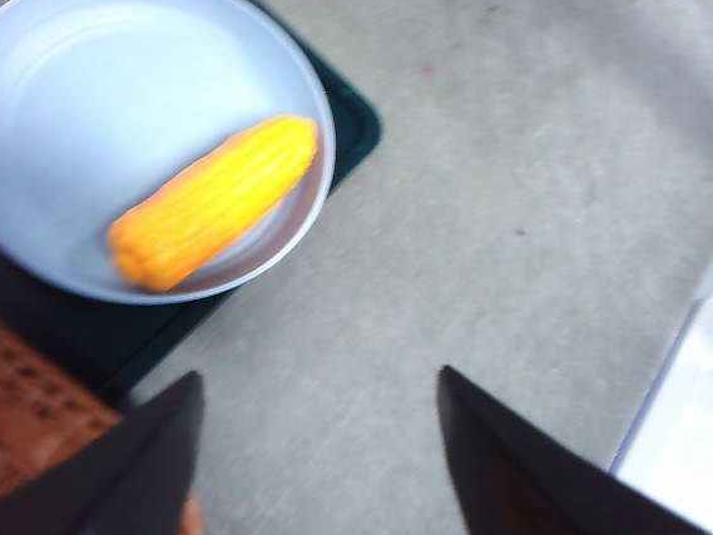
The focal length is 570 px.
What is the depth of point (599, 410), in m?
0.362
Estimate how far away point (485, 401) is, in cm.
10.2
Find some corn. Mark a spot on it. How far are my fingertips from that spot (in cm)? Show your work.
Where the fingertips would meet: at (326, 384), depth ≈ 12.3 cm
Corn: at (214, 201), depth ≈ 29.3 cm
Forward = object depth - fingertip depth = 29.3 - 12.3 = 17.0 cm
Right of the fingertips ≈ -5.6 cm
Down from the fingertips ≈ -5.4 cm
Straight-line distance = sqrt(forward^2 + right^2 + down^2) = sqrt(17.0^2 + (-5.6)^2 + (-5.4)^2) = 18.7 cm
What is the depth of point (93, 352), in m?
0.290
